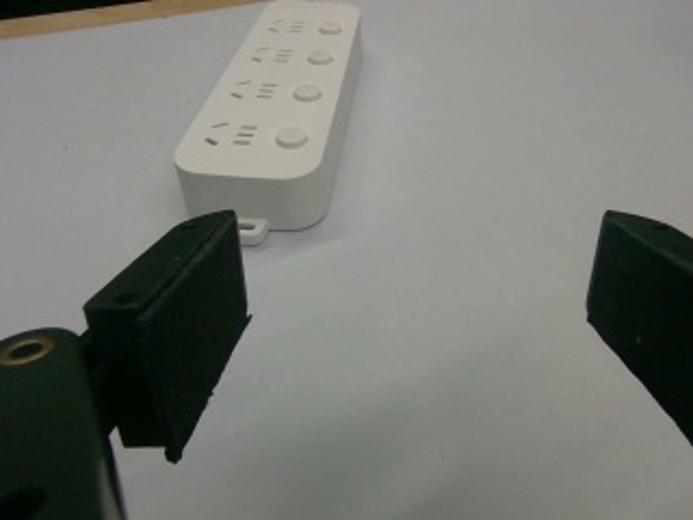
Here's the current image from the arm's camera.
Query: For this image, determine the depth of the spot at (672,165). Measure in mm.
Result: 261 mm.
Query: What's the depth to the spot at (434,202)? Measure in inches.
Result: 9.6 in.
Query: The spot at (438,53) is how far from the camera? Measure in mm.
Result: 365 mm.
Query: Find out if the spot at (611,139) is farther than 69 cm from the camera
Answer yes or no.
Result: No.
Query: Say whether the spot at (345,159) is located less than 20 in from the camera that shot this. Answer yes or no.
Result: Yes.
